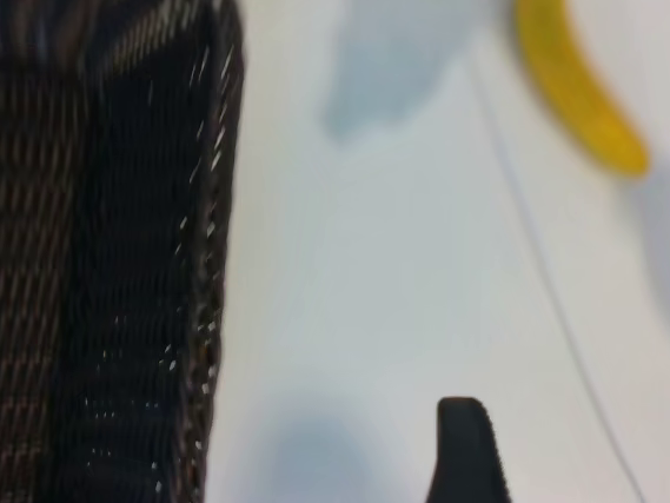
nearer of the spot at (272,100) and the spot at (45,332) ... the spot at (45,332)
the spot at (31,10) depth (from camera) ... 26.6cm
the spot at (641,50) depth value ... 54.0cm
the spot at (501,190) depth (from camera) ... 43.9cm
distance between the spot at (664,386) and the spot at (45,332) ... 49.1cm
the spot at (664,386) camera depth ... 52.8cm
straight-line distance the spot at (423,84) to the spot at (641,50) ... 26.5cm
